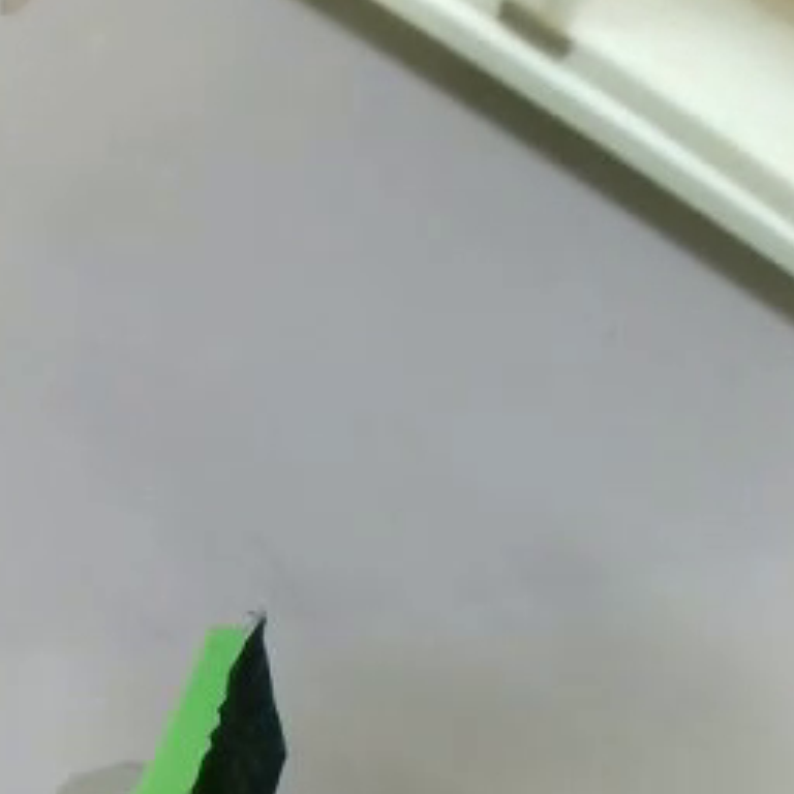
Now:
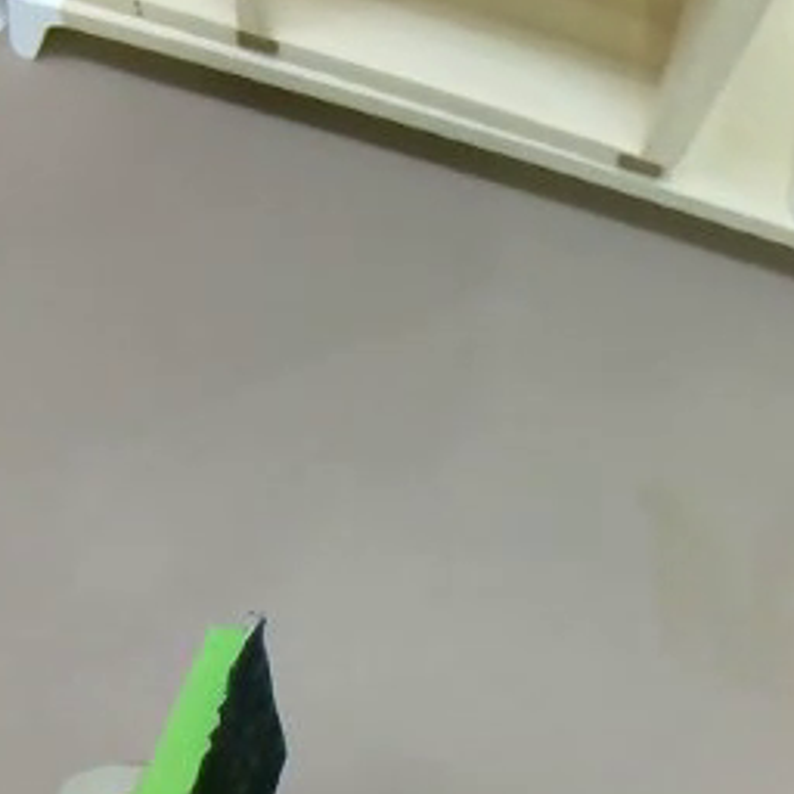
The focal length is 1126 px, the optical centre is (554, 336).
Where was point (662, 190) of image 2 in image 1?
out of view
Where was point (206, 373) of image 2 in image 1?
[295, 571]
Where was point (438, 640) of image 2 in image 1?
out of view
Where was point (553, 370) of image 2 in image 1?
out of view
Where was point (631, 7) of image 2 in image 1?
out of view
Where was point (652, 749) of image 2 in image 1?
out of view
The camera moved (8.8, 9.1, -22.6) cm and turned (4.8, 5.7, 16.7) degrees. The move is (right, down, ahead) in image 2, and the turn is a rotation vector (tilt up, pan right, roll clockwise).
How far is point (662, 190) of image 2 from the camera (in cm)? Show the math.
Match in image 1: out of view, so can't triangulate
Estimated depth: about 53.0 cm
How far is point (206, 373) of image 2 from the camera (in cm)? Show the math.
Match in image 1: (295, 571)
Lens distortion: too large to triangulate
Estimated depth: about 50.6 cm
